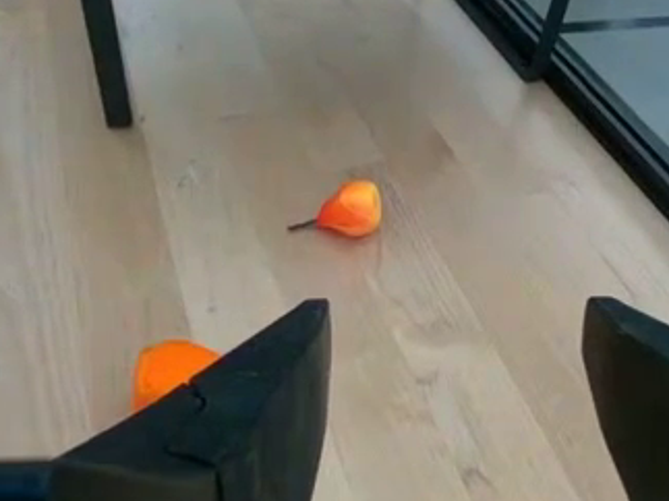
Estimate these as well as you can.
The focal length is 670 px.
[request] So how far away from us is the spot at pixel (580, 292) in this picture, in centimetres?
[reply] Around 37 centimetres.
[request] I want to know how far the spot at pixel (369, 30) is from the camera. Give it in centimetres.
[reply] 54 centimetres or so.
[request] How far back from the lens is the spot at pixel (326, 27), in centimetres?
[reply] About 53 centimetres from the camera.
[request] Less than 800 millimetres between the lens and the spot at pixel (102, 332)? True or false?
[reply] True
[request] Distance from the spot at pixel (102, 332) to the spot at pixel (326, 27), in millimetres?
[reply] About 317 millimetres, straight-line.
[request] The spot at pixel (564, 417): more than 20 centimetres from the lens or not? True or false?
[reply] True
